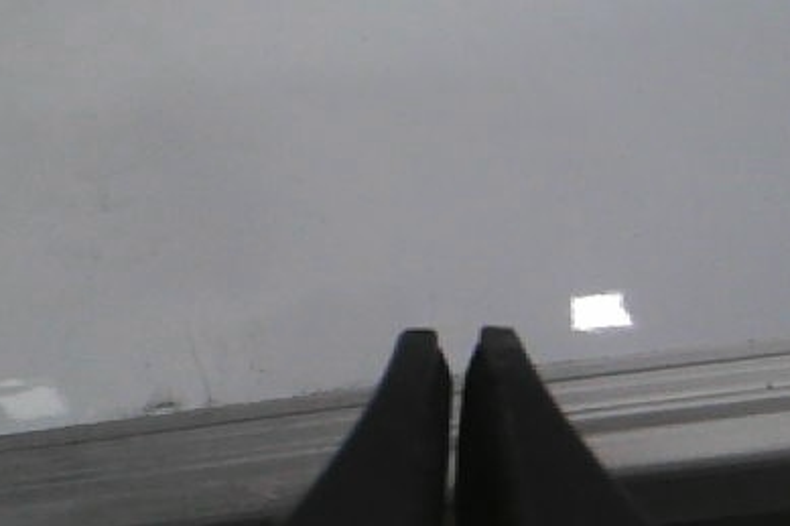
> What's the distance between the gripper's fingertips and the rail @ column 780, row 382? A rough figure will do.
Approx. 7 centimetres
